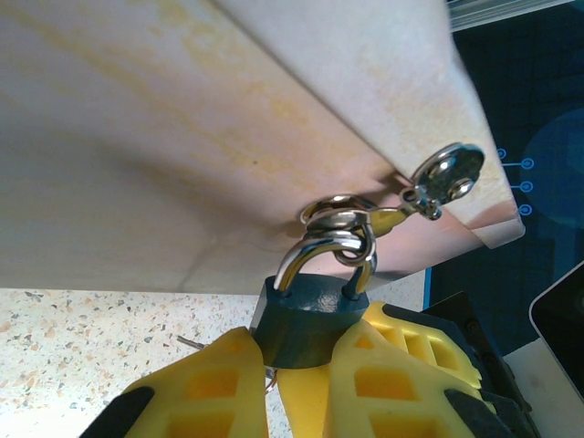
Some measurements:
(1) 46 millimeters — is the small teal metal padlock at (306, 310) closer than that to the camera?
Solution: no
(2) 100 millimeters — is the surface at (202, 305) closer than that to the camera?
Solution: no
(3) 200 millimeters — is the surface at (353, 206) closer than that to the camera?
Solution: yes
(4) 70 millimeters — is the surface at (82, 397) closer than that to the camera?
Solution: no
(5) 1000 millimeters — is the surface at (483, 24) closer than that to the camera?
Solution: yes
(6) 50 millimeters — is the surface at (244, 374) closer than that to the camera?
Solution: no
